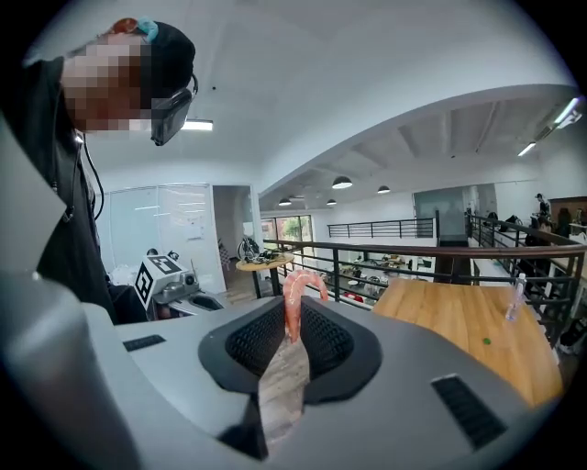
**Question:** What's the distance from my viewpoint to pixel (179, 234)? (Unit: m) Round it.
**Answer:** Roughly 2.1 metres.

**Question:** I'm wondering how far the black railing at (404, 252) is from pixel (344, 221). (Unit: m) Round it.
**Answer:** Straight line: 6.6 metres.

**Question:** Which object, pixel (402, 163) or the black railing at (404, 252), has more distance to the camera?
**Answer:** It would be pixel (402, 163).

